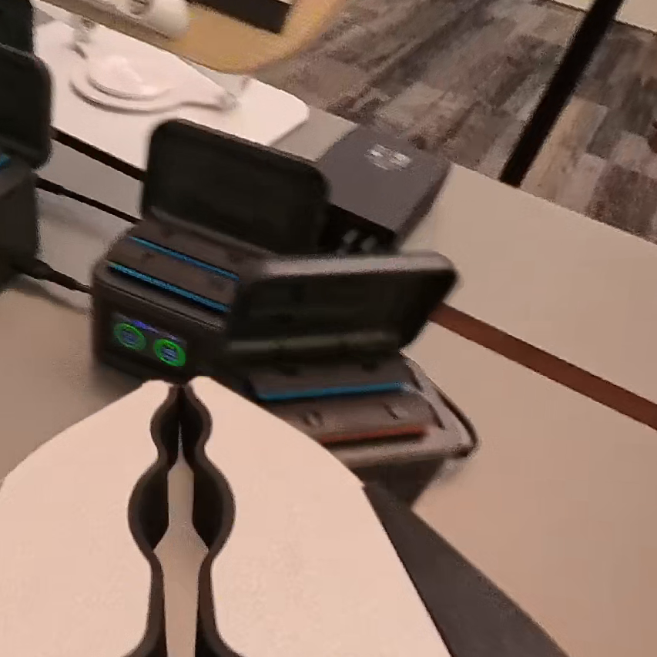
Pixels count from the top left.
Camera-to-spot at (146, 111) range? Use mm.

433 millimetres.

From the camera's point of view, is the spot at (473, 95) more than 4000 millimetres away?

No.

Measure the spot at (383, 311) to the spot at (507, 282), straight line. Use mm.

178 millimetres.

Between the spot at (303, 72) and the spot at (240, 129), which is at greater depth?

The spot at (303, 72).

